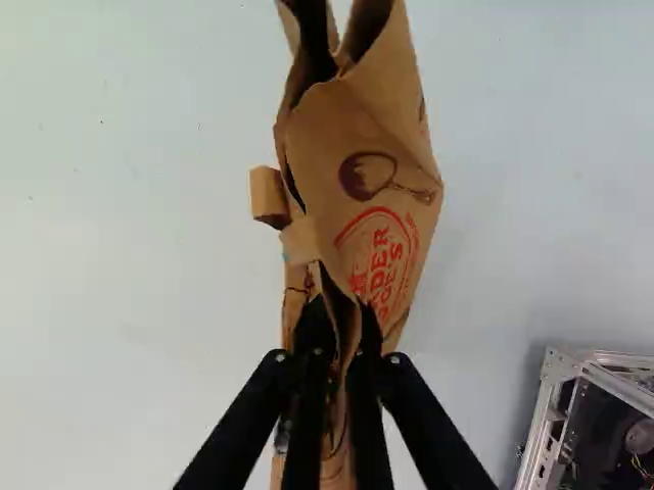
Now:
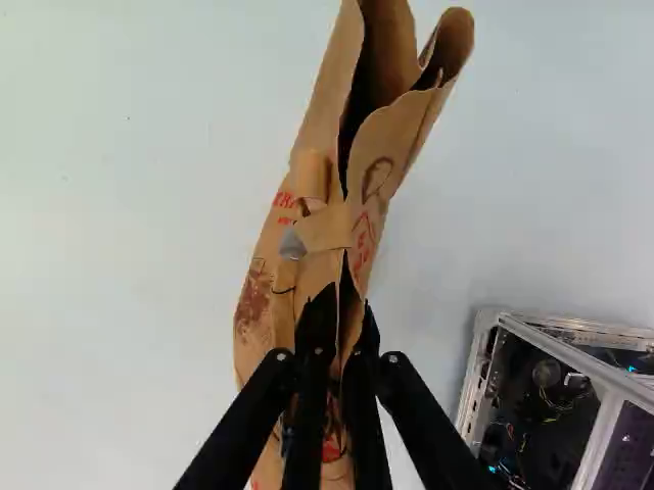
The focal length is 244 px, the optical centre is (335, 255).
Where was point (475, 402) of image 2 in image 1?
[543, 467]
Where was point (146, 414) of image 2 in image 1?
[138, 473]
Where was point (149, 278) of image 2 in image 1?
[134, 314]
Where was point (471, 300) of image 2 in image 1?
[531, 335]
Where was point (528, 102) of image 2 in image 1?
[596, 87]
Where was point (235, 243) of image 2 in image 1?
[236, 271]
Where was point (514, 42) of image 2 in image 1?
[574, 15]
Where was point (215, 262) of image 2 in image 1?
[212, 295]
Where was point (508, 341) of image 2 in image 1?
[589, 395]
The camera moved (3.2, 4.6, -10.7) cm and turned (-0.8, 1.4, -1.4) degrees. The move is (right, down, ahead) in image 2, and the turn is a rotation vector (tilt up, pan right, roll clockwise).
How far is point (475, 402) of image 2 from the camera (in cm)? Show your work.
Match in image 1: (543, 467)
Lens distortion: too large to triangulate
Estimated depth ≈ 50.4 cm
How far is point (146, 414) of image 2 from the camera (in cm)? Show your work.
Match in image 1: (138, 473)
Lens distortion: too large to triangulate
Estimated depth ≈ 59.6 cm
